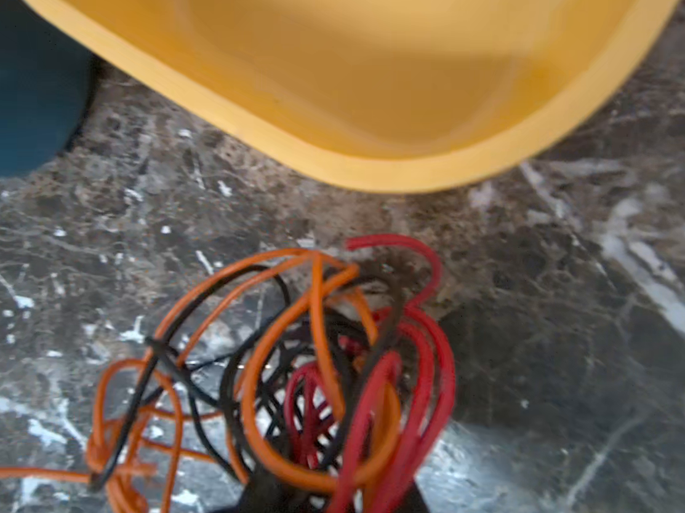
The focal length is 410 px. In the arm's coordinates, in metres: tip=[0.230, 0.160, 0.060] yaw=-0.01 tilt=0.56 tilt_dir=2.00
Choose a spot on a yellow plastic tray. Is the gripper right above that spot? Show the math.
Yellow plastic tray: pixel (396, 13)
Spot straight below the gripper: (327, 455)
Offset right in the image ≈ 0.012 m
Offset up in the image ≈ 0.116 m
Image right, in the arm's axes = (cos(yaw), sin(yaw)) = (cos(-0.01), sin(-0.01)) = (1.000, -0.010)
Image up, in the arm's axes = (-sin(yaw), cos(yaw)) = (0.010, 1.000)
Move = offset right × image right + offset up × image up = 0.012 × (1.000, -0.010) + 0.116 × (0.010, 1.000) = (0.013, 0.116) m
Target = tip + move = (0.230, 0.160) + (0.013, 0.116) = (0.243, 0.276) m
Distance to move = √(0.013² + 0.116²) = 0.117 m
Lined up (within 0.02 m)? 0.117 ≥ 0.02, so no
